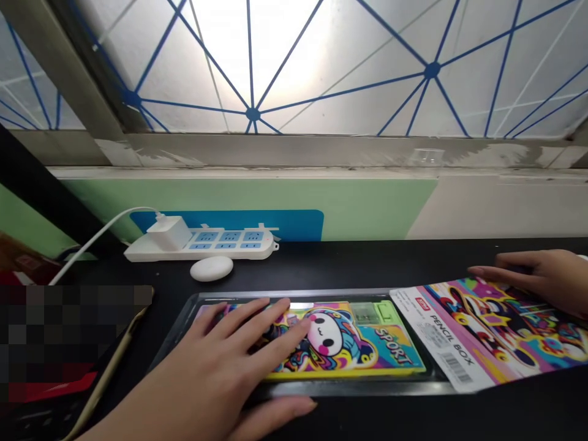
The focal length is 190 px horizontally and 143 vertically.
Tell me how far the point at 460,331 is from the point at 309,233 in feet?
0.894

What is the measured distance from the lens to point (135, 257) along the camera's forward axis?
1.077 feet

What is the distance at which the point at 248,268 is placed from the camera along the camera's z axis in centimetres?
32.5

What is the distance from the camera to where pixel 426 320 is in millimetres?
208

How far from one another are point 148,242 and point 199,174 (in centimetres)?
17.7

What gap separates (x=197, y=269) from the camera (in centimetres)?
29.6

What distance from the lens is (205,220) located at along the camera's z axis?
1.239ft

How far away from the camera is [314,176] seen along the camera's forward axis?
12.02 inches

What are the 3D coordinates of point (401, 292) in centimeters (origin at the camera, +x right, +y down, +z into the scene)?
(13.6, 12.0, 23.9)

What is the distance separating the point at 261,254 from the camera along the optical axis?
0.332 metres

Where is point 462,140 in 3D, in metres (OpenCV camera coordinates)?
(0.303, -0.190, 0.332)

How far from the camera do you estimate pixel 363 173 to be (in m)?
0.319

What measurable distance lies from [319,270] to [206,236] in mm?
218

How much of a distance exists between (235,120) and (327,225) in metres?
0.295

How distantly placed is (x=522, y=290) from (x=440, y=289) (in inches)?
3.46

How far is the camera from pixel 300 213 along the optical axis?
14.33 inches

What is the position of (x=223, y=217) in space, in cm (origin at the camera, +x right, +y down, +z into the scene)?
(-13.3, -0.7, 37.2)

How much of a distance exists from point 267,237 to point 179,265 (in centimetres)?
15.4
